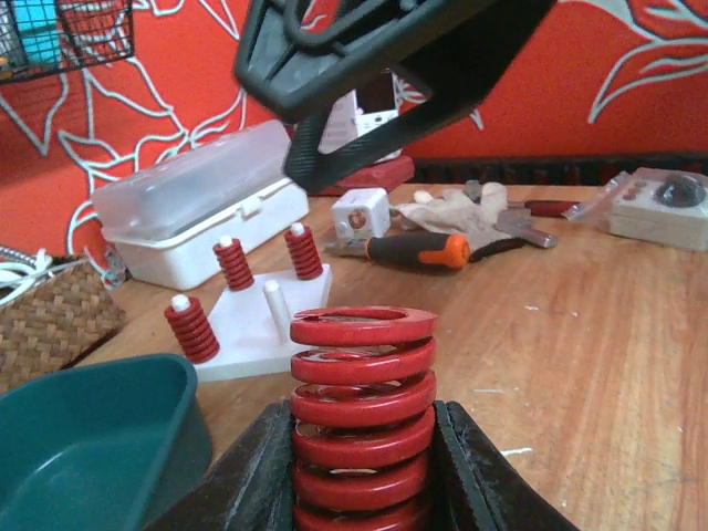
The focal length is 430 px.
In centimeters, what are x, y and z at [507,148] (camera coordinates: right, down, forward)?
(23.9, -20.0, 70.5)

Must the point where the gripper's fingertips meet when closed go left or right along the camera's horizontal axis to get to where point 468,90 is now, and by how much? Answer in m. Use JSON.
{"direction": "right", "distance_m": 0.040}

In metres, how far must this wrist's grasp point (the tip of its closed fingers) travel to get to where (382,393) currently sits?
0.018

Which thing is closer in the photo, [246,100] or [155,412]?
[155,412]

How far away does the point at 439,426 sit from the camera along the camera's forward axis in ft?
0.262

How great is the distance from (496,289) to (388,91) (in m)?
0.431

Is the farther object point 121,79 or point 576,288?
point 121,79

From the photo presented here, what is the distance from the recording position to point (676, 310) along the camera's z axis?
330 mm

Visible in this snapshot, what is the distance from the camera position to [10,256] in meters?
0.435

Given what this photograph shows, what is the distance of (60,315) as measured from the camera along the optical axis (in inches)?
16.17

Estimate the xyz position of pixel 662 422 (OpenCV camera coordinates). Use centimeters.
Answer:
(17.6, 8.9, 25.0)

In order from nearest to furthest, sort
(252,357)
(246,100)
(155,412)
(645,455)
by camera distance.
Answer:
(645,455), (155,412), (252,357), (246,100)

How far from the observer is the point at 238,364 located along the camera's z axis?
362 millimetres

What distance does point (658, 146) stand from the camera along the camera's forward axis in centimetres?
58.6

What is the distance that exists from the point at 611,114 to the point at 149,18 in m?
0.683

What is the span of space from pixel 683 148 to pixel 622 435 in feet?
1.642

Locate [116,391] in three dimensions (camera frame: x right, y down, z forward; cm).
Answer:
(-17.9, 8.8, 31.2)

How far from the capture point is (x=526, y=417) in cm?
27.3

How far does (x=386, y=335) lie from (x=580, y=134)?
675 millimetres

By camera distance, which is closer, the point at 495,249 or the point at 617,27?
the point at 495,249

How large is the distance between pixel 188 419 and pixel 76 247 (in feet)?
1.532

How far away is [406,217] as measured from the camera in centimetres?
54.5

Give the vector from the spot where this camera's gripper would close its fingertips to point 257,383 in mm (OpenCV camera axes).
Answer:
(-87, 59, 260)

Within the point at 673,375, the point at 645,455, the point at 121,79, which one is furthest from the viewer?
the point at 121,79

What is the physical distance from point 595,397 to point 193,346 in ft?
1.004

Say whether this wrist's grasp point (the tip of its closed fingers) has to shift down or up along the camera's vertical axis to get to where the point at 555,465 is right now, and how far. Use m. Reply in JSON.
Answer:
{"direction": "down", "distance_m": 0.076}

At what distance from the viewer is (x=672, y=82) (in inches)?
21.47
